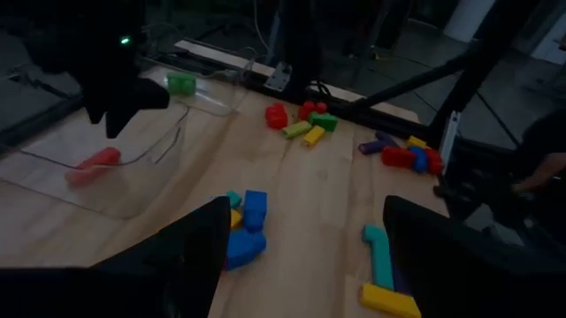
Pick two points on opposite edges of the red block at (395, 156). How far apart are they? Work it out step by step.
Actual span ~ 7.4 cm
Endpoints: (381, 154), (414, 160)
Apparent span = sqrt((414 - 381)**2 + (160 - 154)**2) = 34 px
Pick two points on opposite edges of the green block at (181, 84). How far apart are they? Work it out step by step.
Actual span ~ 6.1 cm
Endpoints: (167, 84), (195, 84)
Apparent span = 195 - 167 = 28 px
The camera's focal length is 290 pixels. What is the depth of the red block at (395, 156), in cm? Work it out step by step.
Depth = focal length * actual span / apparent span = 290 * 7.4 / 34 = 63.1 cm
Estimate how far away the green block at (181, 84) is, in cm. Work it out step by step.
Depth = focal length * actual span / apparent span = 290 * 6.1 / 28 = 63.2 cm
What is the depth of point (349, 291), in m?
0.38
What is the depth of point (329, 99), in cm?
75.5
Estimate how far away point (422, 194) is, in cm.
57.1
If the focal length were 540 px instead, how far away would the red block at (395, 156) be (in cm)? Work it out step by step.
Depth = focal length * actual span / apparent span = 540 * 7.4 / 34 = 117.5 cm
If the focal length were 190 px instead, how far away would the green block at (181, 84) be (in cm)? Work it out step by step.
Depth = focal length * actual span / apparent span = 190 * 6.1 / 28 = 41.4 cm
